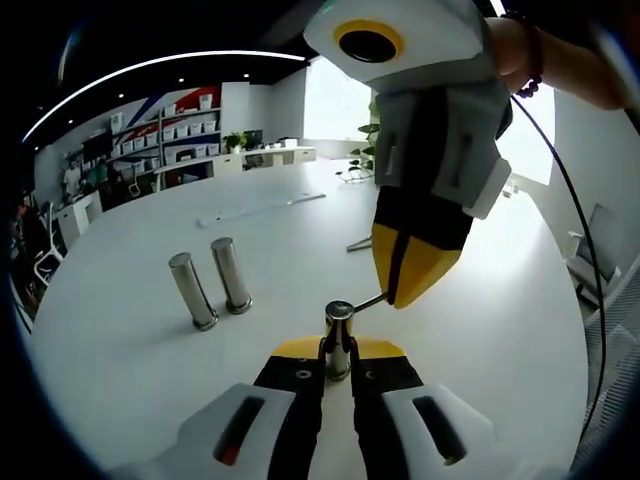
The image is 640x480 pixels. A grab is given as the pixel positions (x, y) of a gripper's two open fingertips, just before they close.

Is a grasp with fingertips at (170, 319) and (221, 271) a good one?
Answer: No

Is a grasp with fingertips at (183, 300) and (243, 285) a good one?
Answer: No

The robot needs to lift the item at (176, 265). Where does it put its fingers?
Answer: [[172, 295], [212, 285]]

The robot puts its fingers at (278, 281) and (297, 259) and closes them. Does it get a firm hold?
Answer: No

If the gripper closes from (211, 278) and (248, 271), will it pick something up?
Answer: Yes

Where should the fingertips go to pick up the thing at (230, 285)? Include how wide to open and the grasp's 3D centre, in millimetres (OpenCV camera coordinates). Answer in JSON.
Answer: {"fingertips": [[215, 286], [243, 265]], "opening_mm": 35, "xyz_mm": [-86, 27, 161]}

